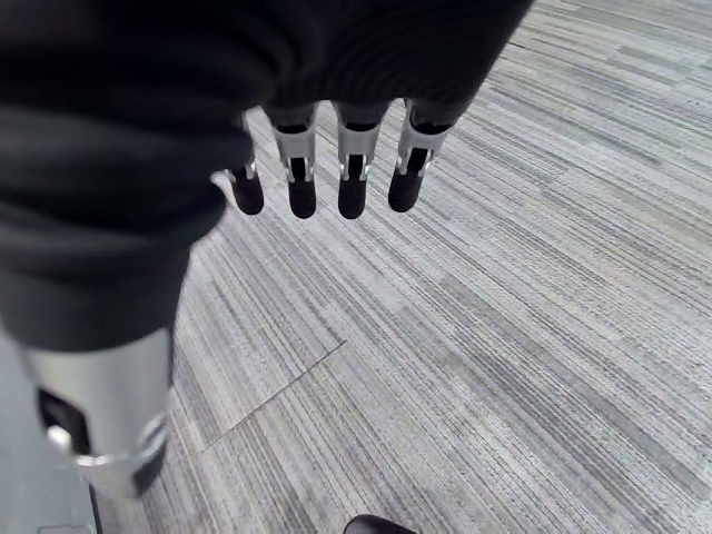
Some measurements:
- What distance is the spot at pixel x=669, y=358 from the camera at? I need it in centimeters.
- 45.8 cm.
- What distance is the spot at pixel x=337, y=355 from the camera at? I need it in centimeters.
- 56.8 cm.
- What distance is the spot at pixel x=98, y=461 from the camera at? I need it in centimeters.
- 10.1 cm.
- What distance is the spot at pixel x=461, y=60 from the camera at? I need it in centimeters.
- 7.3 cm.
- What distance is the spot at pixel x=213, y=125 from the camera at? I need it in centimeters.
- 6.2 cm.
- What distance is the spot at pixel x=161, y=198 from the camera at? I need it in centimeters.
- 6.4 cm.
